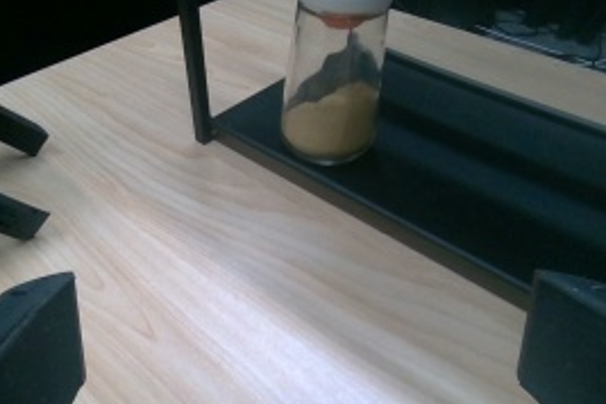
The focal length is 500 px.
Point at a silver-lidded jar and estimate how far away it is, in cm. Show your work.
Position in the image: (337, 53)
Edges: (289, 65), (379, 77)
Span in pixels = √((379 - 289)² + (77 - 65)²) = 91 px
Actual span ≈ 5.4 cm
Distance from the camera = focal length · actual span / span in pixels = 500 · 5.4 / 91 = 29.7 cm
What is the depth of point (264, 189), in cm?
33.0
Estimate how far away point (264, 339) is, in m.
0.25
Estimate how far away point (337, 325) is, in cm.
25.4
